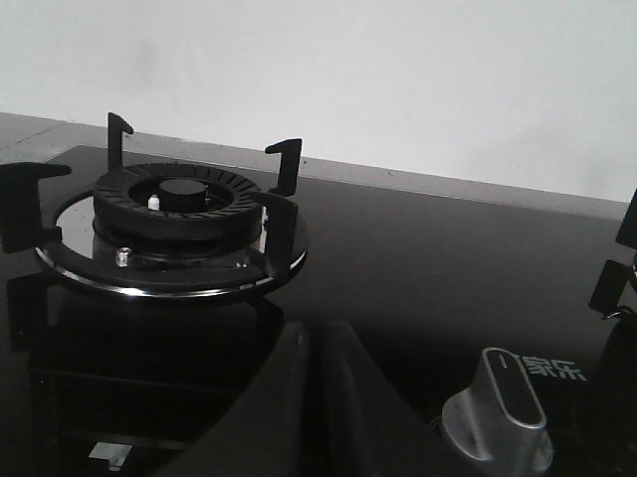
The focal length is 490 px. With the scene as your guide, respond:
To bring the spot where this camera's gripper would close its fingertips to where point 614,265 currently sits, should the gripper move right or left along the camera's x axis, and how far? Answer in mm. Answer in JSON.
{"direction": "right", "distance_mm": 245}

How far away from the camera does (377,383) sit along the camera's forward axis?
8.6 centimetres

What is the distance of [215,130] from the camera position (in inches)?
23.60

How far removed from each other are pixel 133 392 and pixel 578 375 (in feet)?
0.731

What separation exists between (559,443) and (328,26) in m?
0.467

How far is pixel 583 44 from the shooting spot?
1.810 ft

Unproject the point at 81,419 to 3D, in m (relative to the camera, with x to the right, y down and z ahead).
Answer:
(-0.093, 0.079, 0.194)

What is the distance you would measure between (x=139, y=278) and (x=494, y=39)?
46.6 centimetres

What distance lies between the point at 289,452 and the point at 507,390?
15.0 cm

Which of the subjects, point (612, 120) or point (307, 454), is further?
point (612, 120)

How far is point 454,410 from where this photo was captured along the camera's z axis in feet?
0.678

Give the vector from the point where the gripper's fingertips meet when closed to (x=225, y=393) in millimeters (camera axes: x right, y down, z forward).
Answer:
(-41, 44, 101)

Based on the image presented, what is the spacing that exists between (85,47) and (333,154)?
0.312 meters

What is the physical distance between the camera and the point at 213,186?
371mm

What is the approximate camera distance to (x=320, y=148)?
60.4 cm

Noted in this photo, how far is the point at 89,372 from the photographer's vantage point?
0.218 meters

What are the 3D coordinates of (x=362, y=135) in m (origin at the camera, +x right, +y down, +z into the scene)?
(0.053, -0.101, 0.597)

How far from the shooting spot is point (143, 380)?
0.218 meters

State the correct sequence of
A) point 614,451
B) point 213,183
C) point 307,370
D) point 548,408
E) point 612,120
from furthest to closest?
1. point 612,120
2. point 213,183
3. point 548,408
4. point 614,451
5. point 307,370

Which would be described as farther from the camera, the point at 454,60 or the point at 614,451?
the point at 454,60

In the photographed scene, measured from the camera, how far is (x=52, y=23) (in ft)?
1.833

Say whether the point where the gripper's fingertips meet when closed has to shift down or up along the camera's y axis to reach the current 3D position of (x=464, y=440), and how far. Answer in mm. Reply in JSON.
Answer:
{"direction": "down", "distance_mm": 54}

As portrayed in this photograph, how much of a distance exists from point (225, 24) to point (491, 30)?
11.63 inches

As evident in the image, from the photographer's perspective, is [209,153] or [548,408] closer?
[548,408]

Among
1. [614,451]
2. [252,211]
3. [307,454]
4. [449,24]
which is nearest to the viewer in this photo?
[307,454]

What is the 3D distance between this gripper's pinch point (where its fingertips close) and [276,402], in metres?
0.042

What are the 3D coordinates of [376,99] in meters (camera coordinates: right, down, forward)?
(0.068, -0.140, 0.580)
